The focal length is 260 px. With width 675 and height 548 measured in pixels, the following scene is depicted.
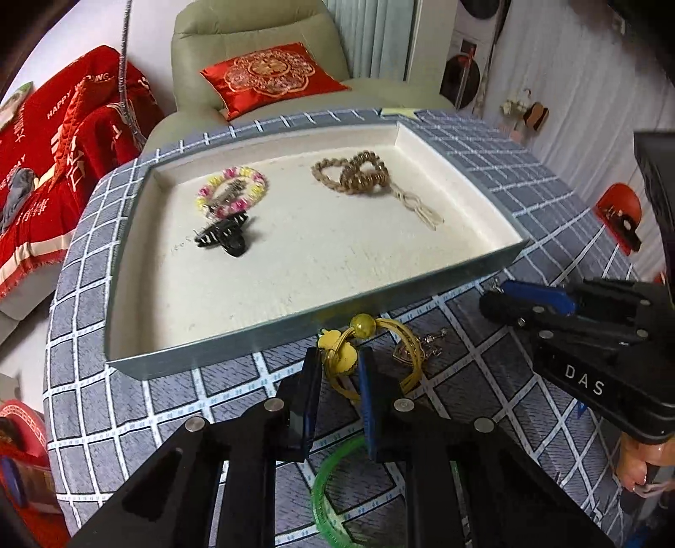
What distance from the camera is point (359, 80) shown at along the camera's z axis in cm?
78.6

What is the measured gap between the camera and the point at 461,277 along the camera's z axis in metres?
0.157

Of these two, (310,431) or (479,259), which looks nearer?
(310,431)

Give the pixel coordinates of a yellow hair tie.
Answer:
[371,337]

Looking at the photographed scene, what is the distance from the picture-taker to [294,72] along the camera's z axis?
2.068 ft

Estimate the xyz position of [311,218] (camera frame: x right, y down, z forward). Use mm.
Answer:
(-22, -53, 193)

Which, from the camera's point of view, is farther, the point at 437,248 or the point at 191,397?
the point at 437,248

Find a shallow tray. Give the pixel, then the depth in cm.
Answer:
(177, 363), 11.4 cm

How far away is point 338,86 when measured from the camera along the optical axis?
2.238 ft

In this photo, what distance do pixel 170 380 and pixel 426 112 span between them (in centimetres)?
54.4

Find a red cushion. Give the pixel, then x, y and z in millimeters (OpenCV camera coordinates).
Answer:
(274, 78), at (-208, -663, 605)

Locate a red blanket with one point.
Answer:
(55, 160)

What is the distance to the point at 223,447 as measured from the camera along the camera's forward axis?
64 millimetres

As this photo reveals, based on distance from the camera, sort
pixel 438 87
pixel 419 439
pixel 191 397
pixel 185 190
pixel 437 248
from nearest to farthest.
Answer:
pixel 419 439 → pixel 191 397 → pixel 437 248 → pixel 185 190 → pixel 438 87

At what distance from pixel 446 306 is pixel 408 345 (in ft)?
0.148

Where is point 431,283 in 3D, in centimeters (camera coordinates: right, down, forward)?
(5.2, -0.3, 14.4)

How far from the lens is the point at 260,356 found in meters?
0.137

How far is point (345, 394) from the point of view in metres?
0.126

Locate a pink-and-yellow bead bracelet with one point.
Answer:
(232,190)

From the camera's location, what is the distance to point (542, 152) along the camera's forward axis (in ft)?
4.713

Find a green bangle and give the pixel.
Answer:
[327,498]

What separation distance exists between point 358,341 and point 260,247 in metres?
0.094

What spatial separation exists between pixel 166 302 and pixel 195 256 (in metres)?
0.040
